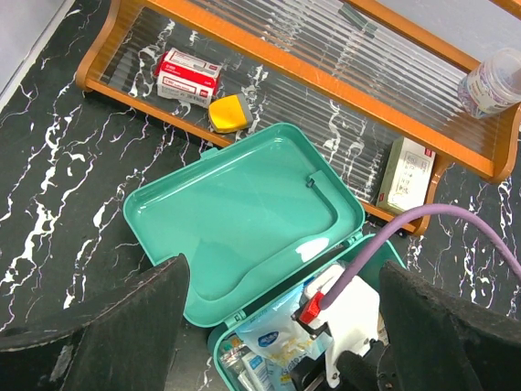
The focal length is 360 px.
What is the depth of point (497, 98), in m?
0.382
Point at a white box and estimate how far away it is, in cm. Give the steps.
Pixel: (407, 174)
Edges: (384, 172), (428, 183)
Size in the image = √((428 - 384)² + (183 - 172)²) = 45 px
Physical size ≈ 6.3 cm
Depth = focal length · physical size / size in the image = 360 · 6.3 / 45 = 50.4 cm
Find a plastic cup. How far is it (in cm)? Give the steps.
Pixel: (498, 81)
Edges: (483, 61), (510, 106)
Size in the image = √((510 - 483)² + (106 - 61)²) = 52 px
Physical size ≈ 5.6 cm
Depth = focal length · physical size / size in the image = 360 · 5.6 / 52 = 38.8 cm
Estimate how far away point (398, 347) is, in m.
0.121
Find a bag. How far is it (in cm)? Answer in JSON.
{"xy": [274, 337], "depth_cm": 37.0}
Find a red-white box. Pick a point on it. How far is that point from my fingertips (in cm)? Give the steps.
Where the fingertips would meet: pixel (281, 267), depth ≈ 14.9 cm
Red-white box: pixel (187, 75), depth ≈ 45.0 cm
Forward = object depth - fingertip depth = 45.0 - 14.9 = 30.1 cm
Right of the fingertips ≈ -12.2 cm
Down from the fingertips ≈ -20.4 cm
Straight-line distance = √(forward² + right² + down²) = √(30.1² + (-12.2)² + (-20.4)²) = 38.4 cm
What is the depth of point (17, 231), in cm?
39.2
